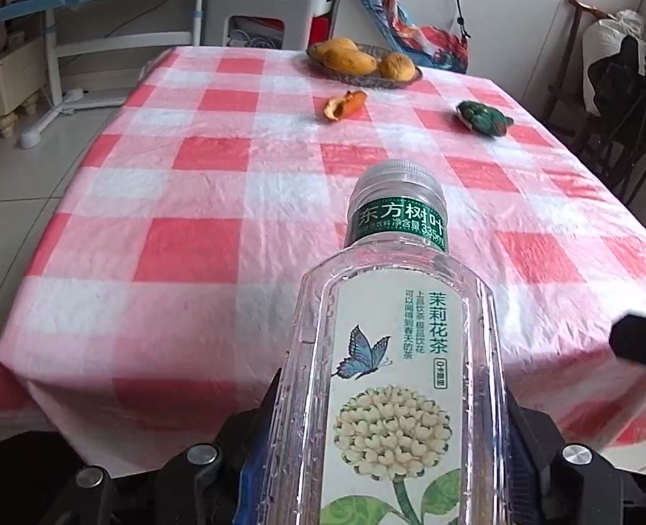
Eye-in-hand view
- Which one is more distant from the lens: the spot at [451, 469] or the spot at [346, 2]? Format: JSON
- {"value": "spot at [346, 2]"}
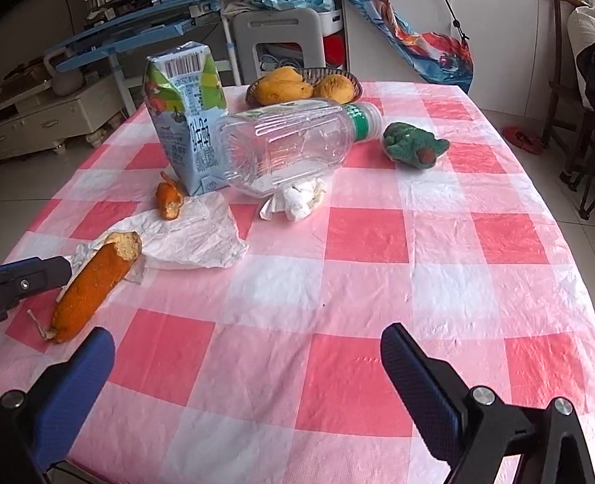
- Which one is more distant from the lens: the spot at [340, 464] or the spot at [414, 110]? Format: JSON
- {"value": "spot at [414, 110]"}
